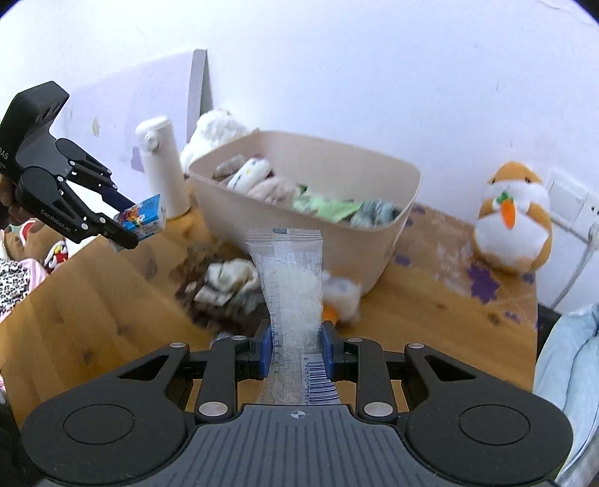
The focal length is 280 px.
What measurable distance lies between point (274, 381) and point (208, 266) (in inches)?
9.31

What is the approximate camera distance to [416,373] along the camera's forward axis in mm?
74

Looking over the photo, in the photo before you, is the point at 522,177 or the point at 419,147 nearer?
the point at 522,177

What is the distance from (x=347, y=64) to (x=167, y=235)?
435 mm

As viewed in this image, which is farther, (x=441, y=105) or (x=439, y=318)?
(x=441, y=105)

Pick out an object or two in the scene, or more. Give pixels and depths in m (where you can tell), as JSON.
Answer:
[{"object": "plush hamster", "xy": [512, 221], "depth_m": 0.304}, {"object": "wooden table", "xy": [94, 300], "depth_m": 0.331}, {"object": "clear sachet", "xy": [290, 284]}]

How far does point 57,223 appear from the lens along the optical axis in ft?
0.553

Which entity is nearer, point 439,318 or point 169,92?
point 439,318

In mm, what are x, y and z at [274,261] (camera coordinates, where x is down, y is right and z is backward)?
(0, -10, -130)

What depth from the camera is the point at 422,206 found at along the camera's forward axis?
1.589 feet

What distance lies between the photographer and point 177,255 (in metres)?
0.395

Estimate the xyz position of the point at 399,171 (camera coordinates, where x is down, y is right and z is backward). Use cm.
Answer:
(-13.0, 14.6, -36.9)

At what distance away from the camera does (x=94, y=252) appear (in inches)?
15.90

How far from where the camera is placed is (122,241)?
0.781 feet

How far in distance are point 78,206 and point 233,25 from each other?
55.2 centimetres

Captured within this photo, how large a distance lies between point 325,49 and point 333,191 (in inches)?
10.94

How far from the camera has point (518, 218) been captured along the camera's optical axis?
0.299m

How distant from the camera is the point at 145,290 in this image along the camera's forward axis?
34.6 cm
